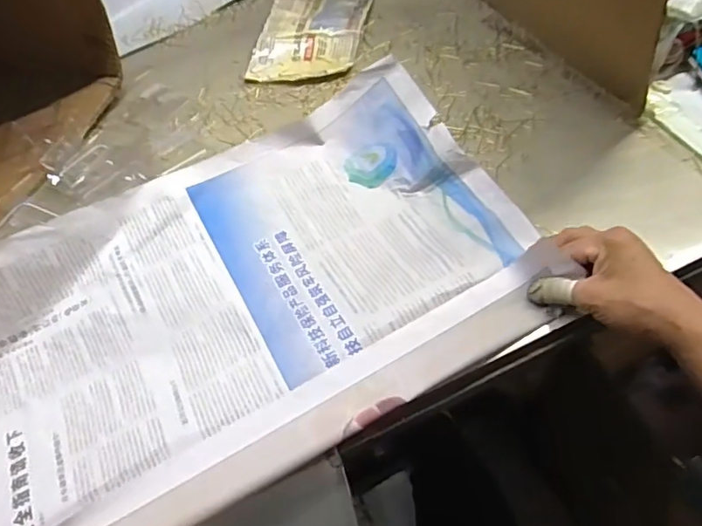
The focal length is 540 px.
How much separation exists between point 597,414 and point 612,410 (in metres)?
0.036

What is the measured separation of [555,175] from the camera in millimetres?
549

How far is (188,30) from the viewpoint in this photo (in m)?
0.815

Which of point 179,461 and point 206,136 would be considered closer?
point 179,461

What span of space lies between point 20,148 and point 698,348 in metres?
0.716

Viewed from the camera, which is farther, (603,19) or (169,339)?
(603,19)

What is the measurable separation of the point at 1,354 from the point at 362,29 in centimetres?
57.5

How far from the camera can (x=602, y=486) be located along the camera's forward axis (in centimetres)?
103.1

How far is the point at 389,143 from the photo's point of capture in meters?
0.565

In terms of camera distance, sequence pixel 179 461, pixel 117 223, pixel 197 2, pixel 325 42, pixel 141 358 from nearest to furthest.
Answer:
pixel 179 461
pixel 141 358
pixel 117 223
pixel 325 42
pixel 197 2

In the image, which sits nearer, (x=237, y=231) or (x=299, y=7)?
(x=237, y=231)

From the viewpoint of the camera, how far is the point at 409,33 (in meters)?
0.727

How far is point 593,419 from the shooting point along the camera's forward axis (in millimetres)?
1057

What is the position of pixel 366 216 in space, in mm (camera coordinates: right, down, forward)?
(16, -46, 542)

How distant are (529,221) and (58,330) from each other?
17.84 inches

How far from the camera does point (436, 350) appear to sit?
43.4 cm

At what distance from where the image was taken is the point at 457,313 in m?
0.451

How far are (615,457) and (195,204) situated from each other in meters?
0.926

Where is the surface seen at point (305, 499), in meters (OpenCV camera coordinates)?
(-0.035, 0.185, 0.414)

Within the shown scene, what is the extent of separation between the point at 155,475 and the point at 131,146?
381 mm

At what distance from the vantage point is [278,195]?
559mm

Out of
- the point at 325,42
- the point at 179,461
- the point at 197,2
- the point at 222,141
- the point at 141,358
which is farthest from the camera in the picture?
the point at 197,2

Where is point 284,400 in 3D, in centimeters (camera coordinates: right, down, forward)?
(-5.2, 10.9, 42.2)
